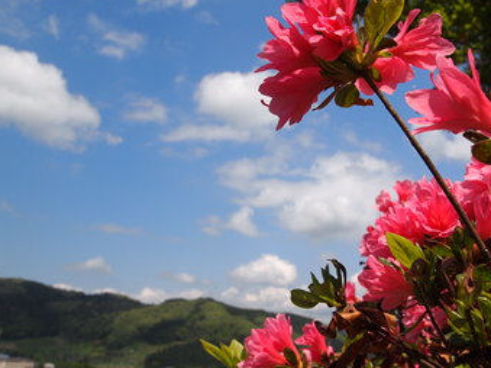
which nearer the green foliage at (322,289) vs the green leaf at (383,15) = The green leaf
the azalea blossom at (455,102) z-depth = 0.341 meters
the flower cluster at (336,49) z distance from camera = 0.380 meters
